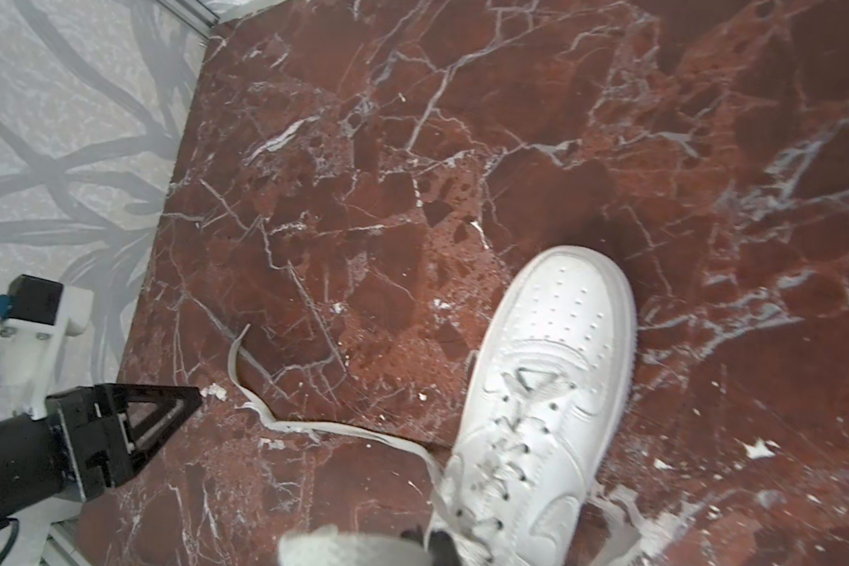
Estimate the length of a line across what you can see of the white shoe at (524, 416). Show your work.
Actual size: about 8.7 cm
Endpoints: (467, 399), (610, 441)
Size in the image = sqrt((610 - 467)^2 + (441 - 399)^2) = 149 px
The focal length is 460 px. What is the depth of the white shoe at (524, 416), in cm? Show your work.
Distance from the camera = focal length * actual size / size in the image = 460 * 8.7 / 149 = 26.9 cm
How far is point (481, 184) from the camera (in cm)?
38.2
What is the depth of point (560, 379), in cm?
24.4
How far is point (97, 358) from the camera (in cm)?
66.2
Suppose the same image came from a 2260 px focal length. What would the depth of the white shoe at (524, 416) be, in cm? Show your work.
Distance from the camera = focal length * actual size / size in the image = 2260 * 8.7 / 149 = 132.0 cm
